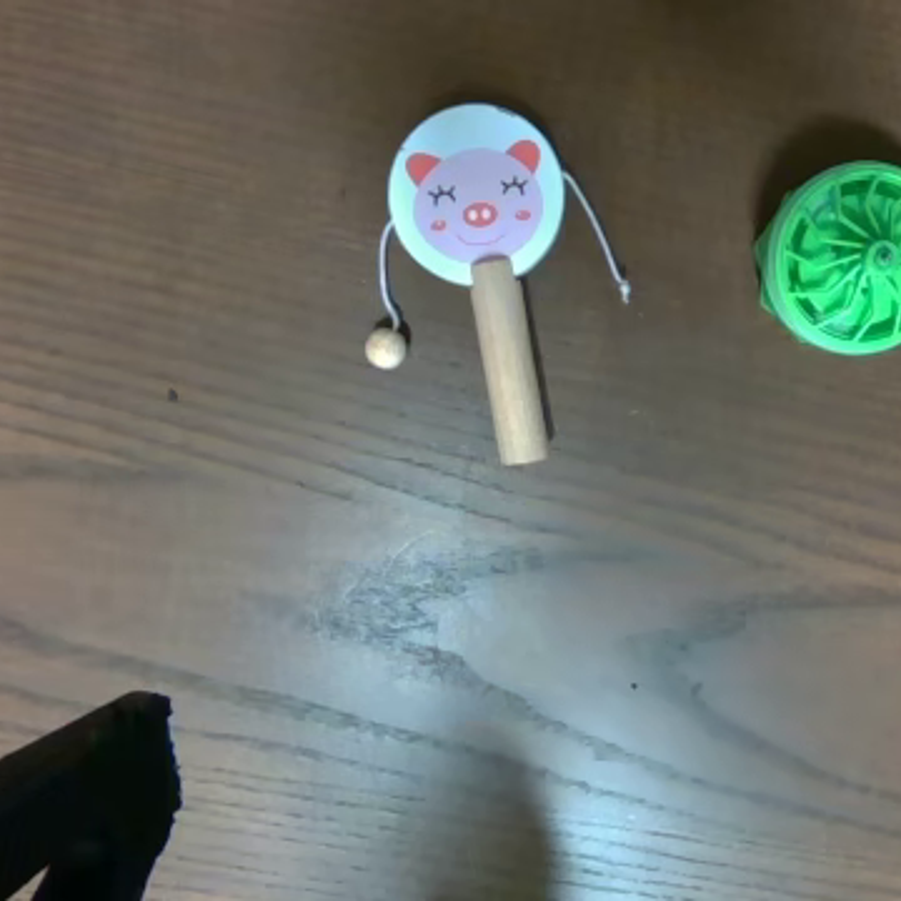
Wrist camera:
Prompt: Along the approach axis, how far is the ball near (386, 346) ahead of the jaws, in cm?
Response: 15.7

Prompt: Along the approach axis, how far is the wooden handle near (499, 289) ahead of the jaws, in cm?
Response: 15.7

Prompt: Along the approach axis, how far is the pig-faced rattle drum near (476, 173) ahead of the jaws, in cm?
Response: 16.8

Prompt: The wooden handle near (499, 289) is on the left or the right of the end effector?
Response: left

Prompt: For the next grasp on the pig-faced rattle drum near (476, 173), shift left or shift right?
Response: left

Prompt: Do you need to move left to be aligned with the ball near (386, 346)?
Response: yes

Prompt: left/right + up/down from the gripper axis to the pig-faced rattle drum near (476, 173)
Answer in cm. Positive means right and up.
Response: -2.1, 4.2

